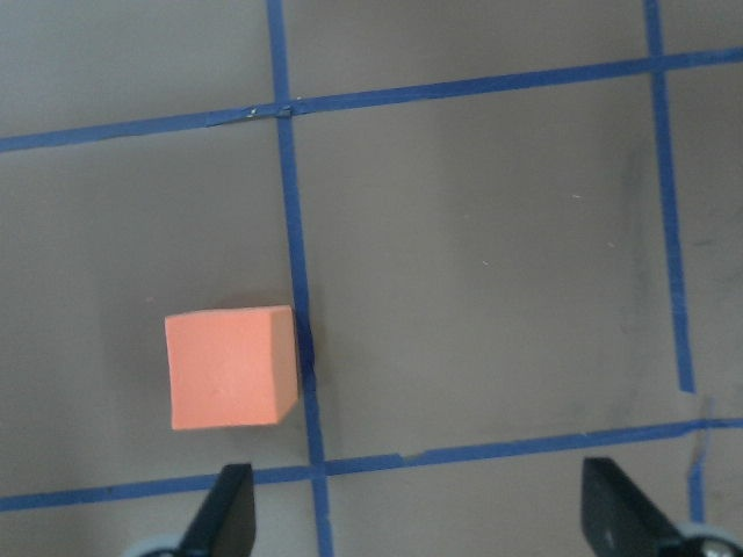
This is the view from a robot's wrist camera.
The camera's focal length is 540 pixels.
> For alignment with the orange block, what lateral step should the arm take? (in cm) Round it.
left by 9
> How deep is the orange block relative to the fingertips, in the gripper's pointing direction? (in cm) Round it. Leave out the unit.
13
